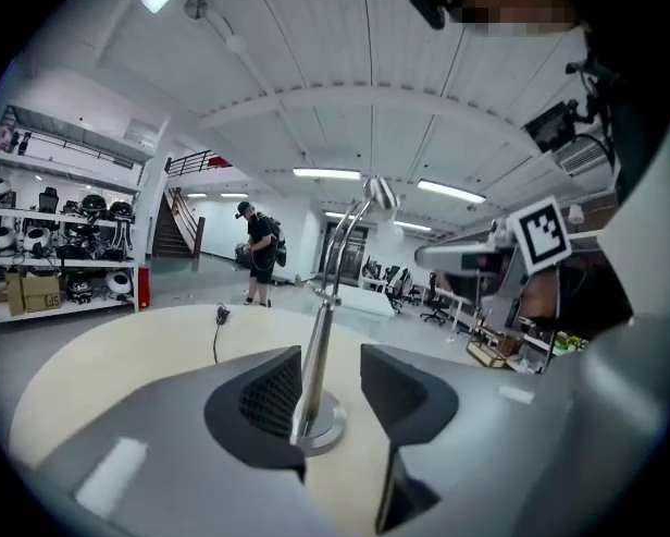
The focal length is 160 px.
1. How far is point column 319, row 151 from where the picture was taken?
approximately 2.63 metres
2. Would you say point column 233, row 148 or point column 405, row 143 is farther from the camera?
point column 233, row 148
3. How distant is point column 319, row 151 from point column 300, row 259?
approximately 3.05 metres
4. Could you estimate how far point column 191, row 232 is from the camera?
approximately 3.99 metres
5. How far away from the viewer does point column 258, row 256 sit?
approximately 2.27 metres
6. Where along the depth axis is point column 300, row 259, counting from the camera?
approximately 4.91 metres
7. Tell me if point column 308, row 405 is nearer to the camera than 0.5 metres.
yes
